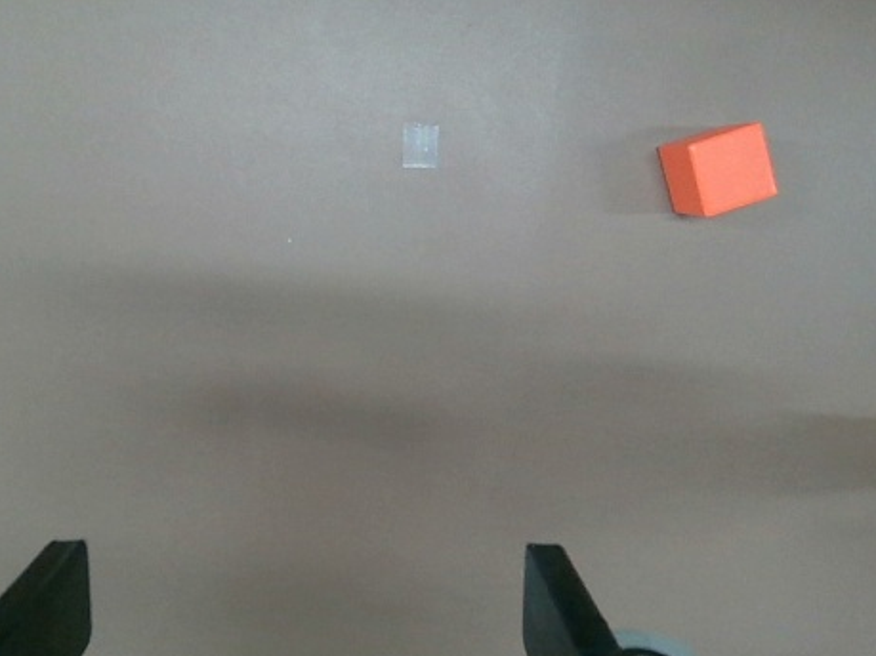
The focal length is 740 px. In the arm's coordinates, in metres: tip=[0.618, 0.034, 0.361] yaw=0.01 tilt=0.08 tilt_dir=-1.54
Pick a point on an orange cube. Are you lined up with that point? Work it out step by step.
Orange cube: at (720, 168)
Going straight down, the gripper lands at: (339, 281)
Gap right in the image ≈ 0.247 m
Gap up in the image ≈ 0.075 m
Image right, in the arm's axes = (cos(yaw), sin(yaw)) = (cos(0.01), sin(0.01)) = (1.000, 0.010)
Image up, in the arm's axes = (-sin(yaw), cos(yaw)) = (-0.010, 1.000)
Move = gap right * image right + gap up * image up = 0.247 * (1.000, 0.010) + 0.075 * (-0.010, 1.000) = (0.246, 0.077) m
New position = tip + move = (0.618, 0.034) + (0.246, 0.077) = (0.864, 0.111) m
Length of the move = sqrt(0.246^2 + 0.077^2) = 0.258 m
Lined up (within 0.02 m)? 0.258 >= 0.02, so no
